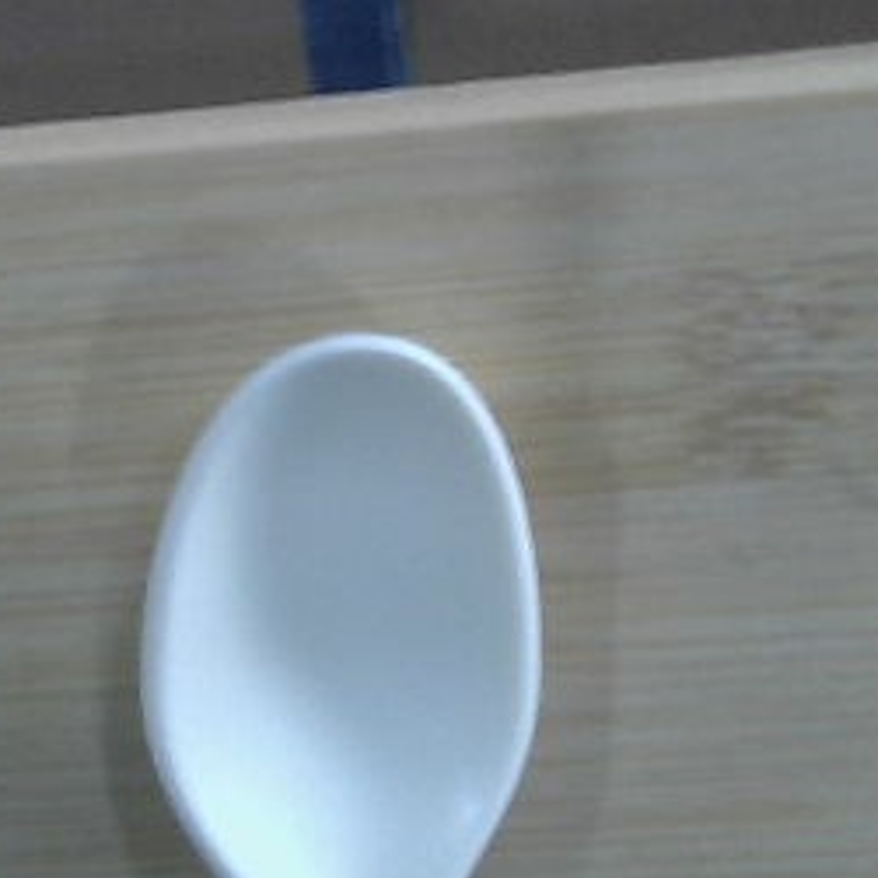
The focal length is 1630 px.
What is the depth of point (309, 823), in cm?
13.5
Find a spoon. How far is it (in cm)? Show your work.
Location: (344, 610)
Edge pixels: (145, 722), (533, 722)
Apparent size = 533 - 145 = 388 px
Actual size ≈ 3.2 cm
Depth = focal length × actual size / apparent size = 1630 × 3.2 / 388 = 13.4 cm
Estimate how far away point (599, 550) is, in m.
0.142
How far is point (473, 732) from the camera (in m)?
0.136
